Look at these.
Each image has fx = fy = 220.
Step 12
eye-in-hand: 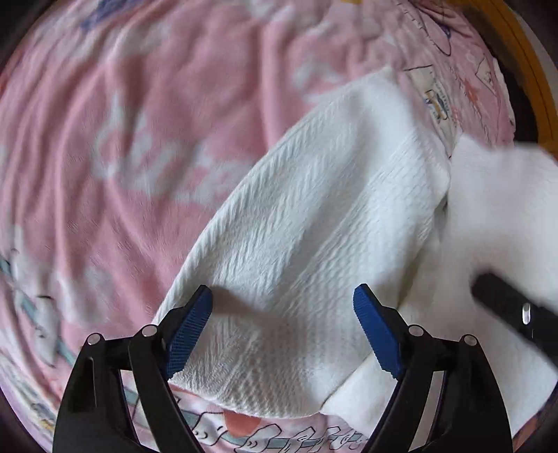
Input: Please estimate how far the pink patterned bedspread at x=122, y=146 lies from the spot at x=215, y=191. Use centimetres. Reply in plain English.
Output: It comes to 7.4 centimeters.
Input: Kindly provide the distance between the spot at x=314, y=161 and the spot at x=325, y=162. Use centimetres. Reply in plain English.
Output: Best guess: 0.8 centimeters.
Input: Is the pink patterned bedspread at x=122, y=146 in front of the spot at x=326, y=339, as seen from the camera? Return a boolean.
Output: true
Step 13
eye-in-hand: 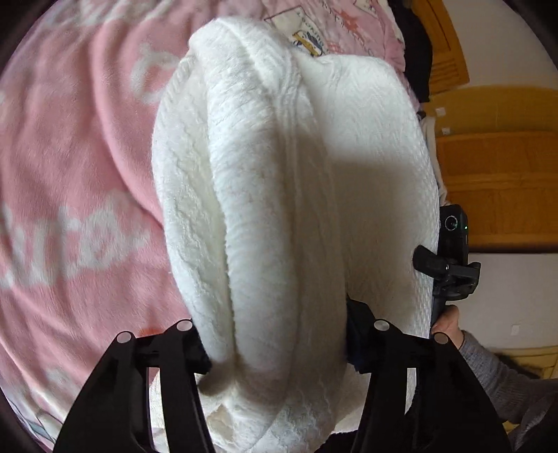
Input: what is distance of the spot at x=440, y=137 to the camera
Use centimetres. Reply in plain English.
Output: It's roughly 136.2 centimeters from the lens.
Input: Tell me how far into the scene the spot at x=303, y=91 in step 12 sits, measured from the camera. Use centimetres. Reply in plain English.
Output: Approximately 14.8 centimeters.
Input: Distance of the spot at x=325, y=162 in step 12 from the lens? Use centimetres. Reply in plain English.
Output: About 13.1 centimeters.
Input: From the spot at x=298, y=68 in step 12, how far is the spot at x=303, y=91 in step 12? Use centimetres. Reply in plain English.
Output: roughly 2.6 centimeters
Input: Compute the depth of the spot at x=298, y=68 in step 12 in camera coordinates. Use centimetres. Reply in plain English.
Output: Maybe 14.7 centimeters.
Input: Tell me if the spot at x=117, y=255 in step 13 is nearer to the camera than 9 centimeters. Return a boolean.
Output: false
